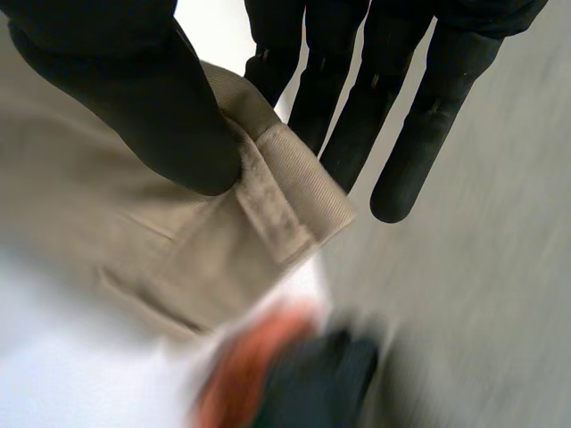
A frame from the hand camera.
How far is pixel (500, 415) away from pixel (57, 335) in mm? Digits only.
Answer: 684
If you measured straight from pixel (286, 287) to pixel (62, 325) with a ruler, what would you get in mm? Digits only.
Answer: 324
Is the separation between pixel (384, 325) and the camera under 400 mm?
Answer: Nope
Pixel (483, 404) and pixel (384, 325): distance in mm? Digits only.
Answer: 202
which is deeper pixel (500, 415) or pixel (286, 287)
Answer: pixel (500, 415)
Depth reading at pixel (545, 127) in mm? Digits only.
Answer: 504
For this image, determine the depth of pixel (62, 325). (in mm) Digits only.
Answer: 192
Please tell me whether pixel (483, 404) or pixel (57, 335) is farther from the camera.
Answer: pixel (483, 404)
